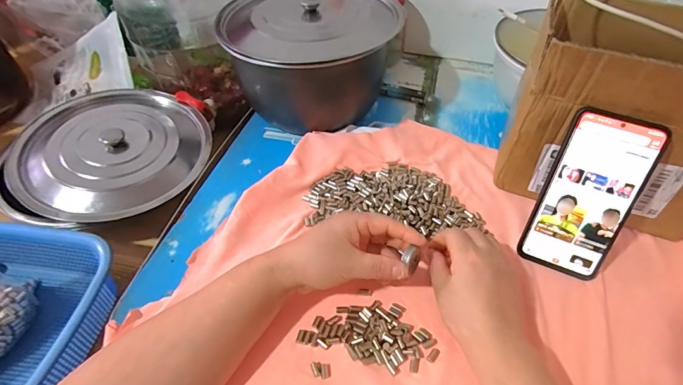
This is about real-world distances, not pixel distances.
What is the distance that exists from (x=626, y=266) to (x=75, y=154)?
0.656 meters

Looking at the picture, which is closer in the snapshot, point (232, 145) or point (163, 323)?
point (163, 323)

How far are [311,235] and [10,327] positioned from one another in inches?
12.77

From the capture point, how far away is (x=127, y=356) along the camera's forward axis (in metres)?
0.275

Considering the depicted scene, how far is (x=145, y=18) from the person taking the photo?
503 millimetres

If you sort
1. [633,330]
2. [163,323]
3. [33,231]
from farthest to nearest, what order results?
[33,231]
[633,330]
[163,323]

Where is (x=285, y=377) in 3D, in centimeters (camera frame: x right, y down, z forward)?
(-4.6, 15.3, 31.4)

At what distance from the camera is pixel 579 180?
1.099ft

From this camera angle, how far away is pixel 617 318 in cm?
33.7

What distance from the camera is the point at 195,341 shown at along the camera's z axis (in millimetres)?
284

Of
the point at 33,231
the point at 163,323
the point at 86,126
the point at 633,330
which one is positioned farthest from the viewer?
the point at 86,126

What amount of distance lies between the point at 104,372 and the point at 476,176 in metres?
0.412

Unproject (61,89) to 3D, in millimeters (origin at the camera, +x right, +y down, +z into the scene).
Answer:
(-475, -176, 648)

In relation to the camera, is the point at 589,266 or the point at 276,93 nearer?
the point at 589,266

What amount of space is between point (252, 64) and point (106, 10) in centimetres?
33.7

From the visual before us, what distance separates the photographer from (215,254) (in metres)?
0.391

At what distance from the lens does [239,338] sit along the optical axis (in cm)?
30.0

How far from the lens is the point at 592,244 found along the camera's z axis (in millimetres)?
348

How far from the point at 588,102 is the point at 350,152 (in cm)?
26.8

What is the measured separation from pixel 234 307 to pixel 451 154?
0.327 metres

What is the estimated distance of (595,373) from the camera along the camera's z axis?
30.9cm

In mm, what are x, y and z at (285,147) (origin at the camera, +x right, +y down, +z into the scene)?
(-77, -64, 515)

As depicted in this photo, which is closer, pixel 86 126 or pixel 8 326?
pixel 8 326
